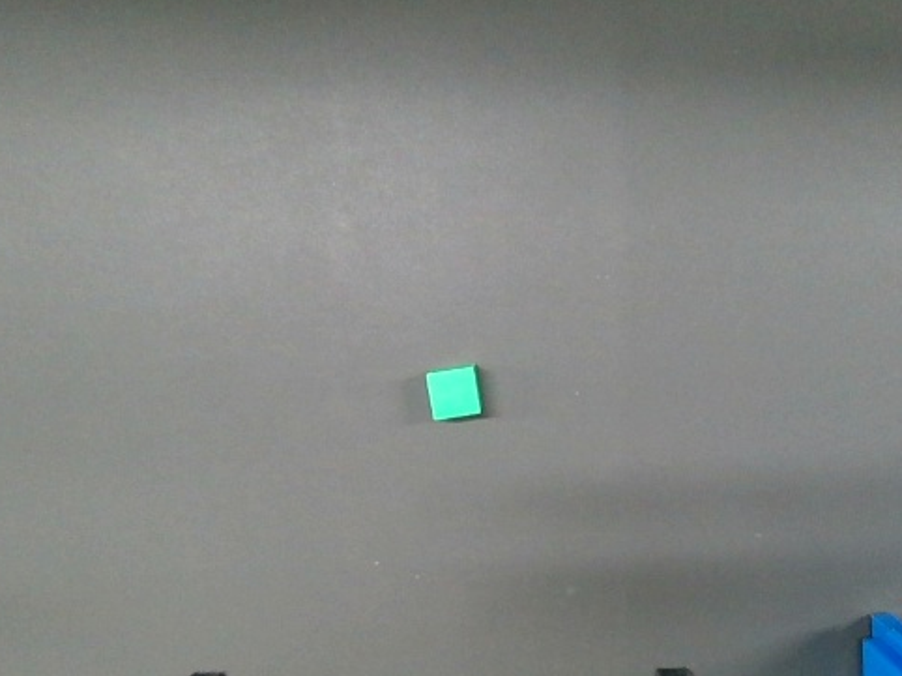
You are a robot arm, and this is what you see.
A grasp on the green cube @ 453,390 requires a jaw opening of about 3.7cm.
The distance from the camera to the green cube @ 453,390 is 53.5cm.
